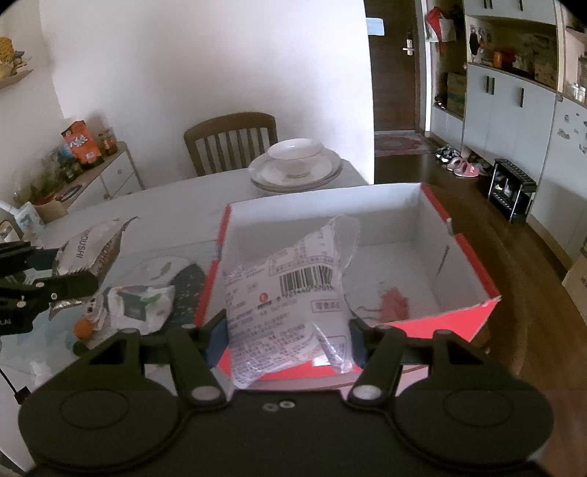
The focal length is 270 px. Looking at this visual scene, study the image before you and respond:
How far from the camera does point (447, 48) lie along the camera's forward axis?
5.971 feet

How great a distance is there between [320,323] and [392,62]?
10.289 feet

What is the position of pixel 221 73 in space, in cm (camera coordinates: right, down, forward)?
(-30.8, -81.0, 103.4)

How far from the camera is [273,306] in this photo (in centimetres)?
12.2

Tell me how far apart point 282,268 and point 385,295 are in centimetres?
24.7

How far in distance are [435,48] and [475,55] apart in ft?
2.055

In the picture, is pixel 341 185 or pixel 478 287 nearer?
pixel 478 287

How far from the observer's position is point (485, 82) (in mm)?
1429

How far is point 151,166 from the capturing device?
130.8 cm

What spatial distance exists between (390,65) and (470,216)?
9.126ft

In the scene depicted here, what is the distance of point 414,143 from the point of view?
2.544 m

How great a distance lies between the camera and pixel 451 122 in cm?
214.3

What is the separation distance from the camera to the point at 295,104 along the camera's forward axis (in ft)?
3.835

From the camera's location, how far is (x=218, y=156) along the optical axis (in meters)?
1.279

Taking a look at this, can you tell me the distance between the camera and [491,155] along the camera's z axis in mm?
1689

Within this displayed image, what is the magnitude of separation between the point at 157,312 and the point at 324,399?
1.139 feet

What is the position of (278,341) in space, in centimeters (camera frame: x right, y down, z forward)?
(-0.5, 4.0, 11.6)

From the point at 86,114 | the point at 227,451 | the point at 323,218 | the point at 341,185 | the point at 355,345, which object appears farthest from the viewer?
the point at 86,114

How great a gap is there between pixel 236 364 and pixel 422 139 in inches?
125.73

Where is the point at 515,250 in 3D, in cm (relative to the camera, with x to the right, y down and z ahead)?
(141.7, -0.2, 127.9)

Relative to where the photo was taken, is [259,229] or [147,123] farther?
[147,123]

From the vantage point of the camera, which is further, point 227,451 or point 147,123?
point 147,123

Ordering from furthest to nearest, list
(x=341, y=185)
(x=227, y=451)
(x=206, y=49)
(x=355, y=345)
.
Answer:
(x=206, y=49) → (x=341, y=185) → (x=355, y=345) → (x=227, y=451)
